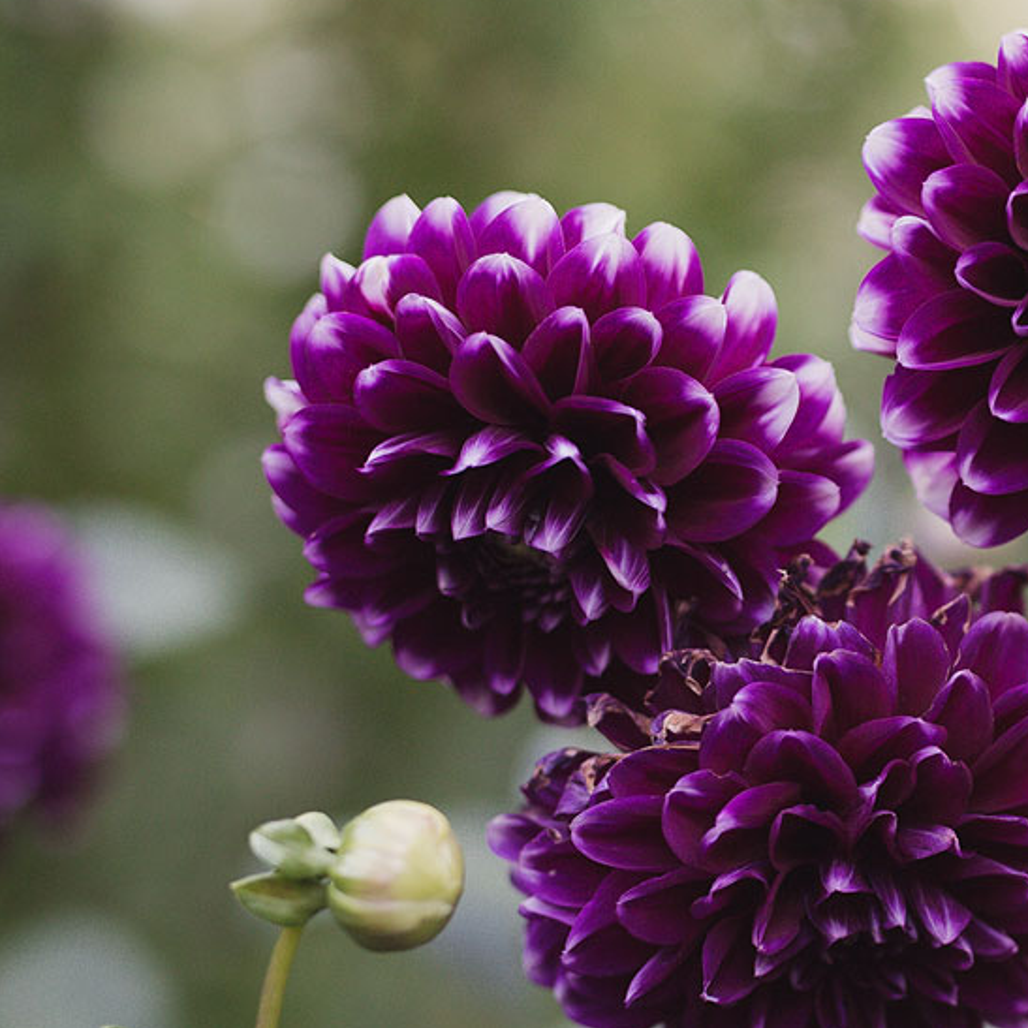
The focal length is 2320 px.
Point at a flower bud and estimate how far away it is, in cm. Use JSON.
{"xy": [395, 876], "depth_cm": 29.5}
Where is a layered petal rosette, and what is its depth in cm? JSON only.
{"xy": [835, 837], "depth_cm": 29.8}
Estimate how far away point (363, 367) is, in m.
0.305
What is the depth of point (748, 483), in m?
0.305
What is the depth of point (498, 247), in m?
0.310
